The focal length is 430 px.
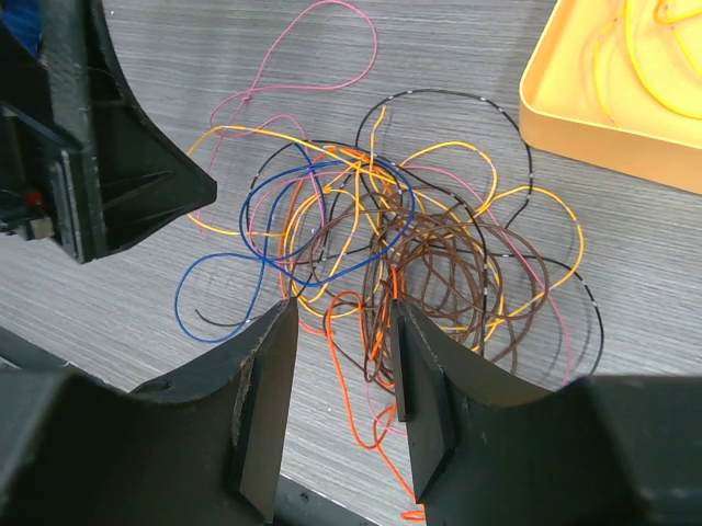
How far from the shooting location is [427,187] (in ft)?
0.924

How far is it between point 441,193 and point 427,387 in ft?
0.672

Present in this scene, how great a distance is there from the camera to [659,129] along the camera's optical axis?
239 mm

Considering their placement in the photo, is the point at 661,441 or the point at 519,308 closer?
the point at 661,441

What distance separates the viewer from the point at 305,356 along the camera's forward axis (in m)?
0.302

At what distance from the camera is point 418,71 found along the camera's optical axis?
29.0 cm

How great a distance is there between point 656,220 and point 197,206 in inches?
9.98

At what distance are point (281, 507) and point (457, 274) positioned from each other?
0.684 feet

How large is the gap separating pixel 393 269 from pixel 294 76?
0.548 feet

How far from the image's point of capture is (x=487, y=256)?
0.872 ft

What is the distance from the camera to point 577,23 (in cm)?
25.7

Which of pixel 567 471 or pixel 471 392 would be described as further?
pixel 471 392

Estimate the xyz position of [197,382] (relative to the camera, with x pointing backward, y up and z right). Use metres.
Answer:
(-0.076, -0.021, -0.028)

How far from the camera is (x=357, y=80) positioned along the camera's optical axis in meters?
0.305

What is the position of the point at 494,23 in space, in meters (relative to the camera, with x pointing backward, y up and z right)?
(-0.275, 0.155, 0.091)

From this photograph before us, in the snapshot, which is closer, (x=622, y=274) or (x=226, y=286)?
(x=622, y=274)

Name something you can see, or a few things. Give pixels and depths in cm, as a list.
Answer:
- orange tray (593, 148): 22.4 cm

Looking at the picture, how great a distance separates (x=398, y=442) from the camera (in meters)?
0.276
